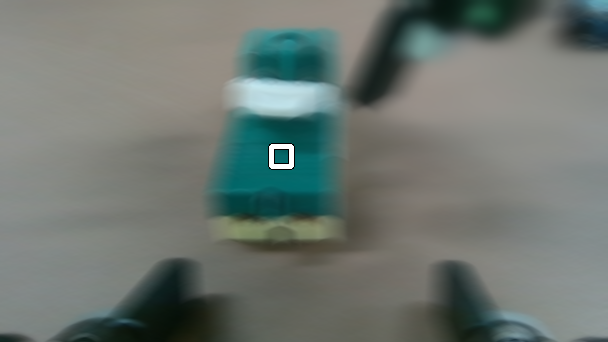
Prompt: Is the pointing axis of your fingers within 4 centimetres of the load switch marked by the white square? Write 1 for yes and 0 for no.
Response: 0

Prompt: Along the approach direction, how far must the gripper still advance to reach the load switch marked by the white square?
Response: 0.7 centimetres

